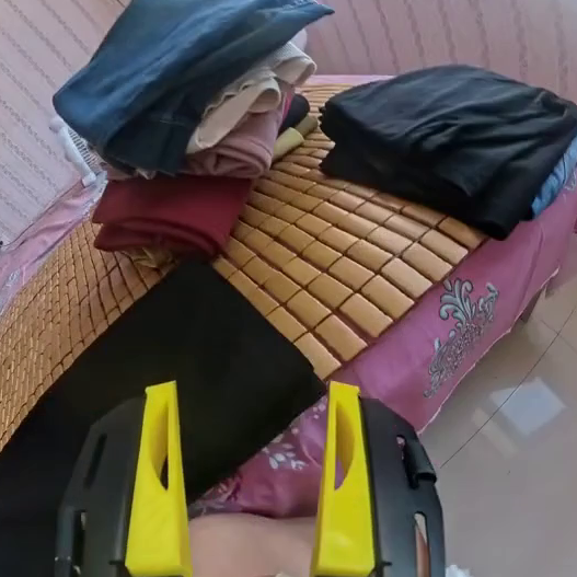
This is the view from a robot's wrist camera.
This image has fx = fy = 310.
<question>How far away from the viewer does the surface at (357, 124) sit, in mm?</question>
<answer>368</answer>
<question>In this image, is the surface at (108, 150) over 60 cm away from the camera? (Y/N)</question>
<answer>N</answer>
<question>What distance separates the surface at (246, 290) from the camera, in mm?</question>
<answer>317</answer>
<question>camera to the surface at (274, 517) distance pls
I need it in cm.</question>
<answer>21.3</answer>
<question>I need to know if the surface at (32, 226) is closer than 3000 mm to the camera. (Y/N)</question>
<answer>Y</answer>
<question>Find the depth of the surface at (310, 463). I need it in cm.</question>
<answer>22.9</answer>
